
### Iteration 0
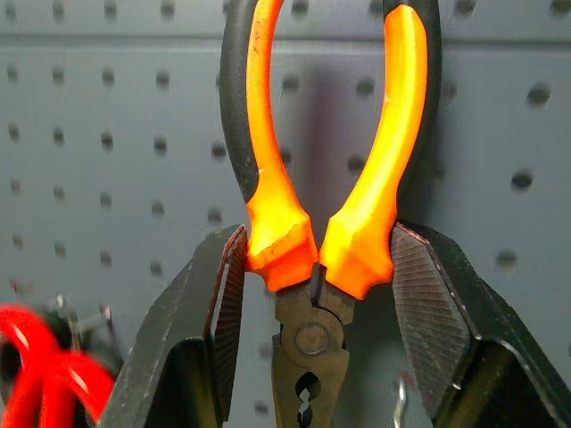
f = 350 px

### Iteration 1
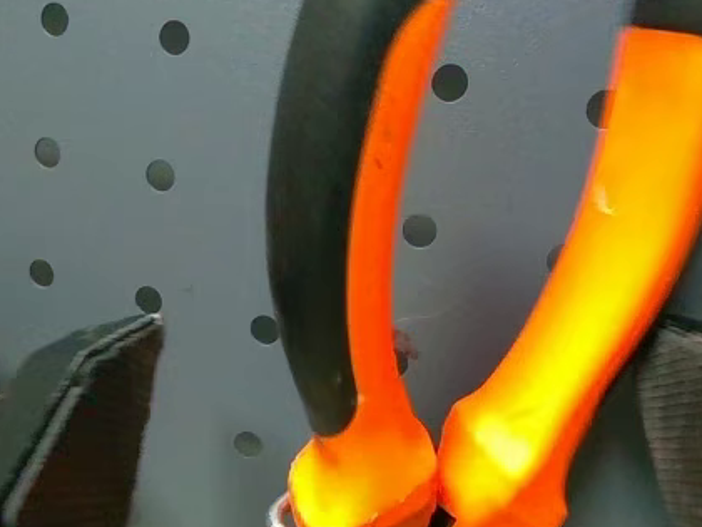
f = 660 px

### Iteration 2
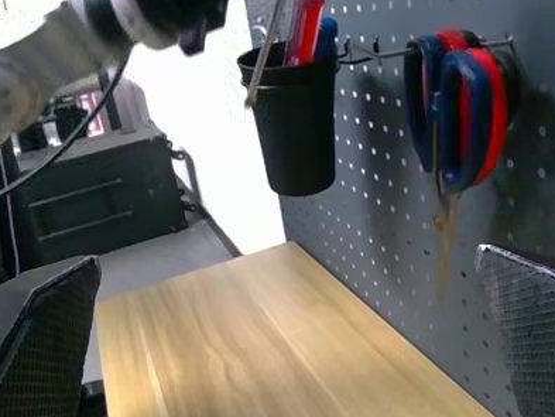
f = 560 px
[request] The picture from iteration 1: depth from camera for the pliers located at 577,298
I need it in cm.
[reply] 9.2
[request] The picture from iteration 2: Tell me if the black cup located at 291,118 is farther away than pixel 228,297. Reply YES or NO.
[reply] NO
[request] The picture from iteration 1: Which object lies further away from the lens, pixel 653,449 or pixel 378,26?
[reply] pixel 653,449
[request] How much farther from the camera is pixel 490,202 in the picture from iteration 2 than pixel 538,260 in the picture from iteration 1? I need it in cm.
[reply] 26.3
